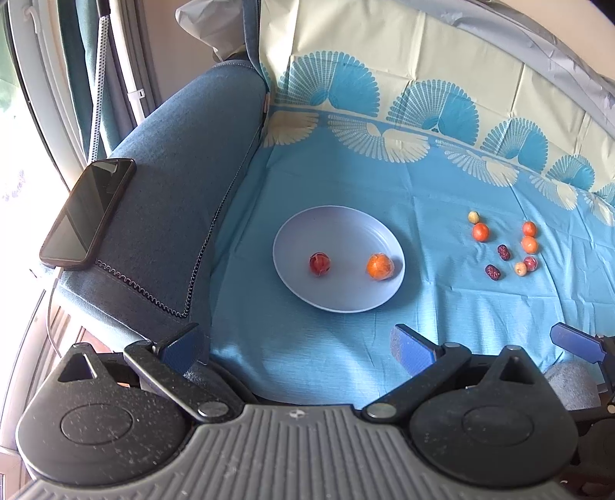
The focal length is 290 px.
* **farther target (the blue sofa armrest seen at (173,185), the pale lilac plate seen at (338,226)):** The pale lilac plate
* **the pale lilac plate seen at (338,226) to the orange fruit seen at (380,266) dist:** 107 mm
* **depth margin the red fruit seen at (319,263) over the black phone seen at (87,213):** 151 mm
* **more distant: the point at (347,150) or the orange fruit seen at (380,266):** The point at (347,150)
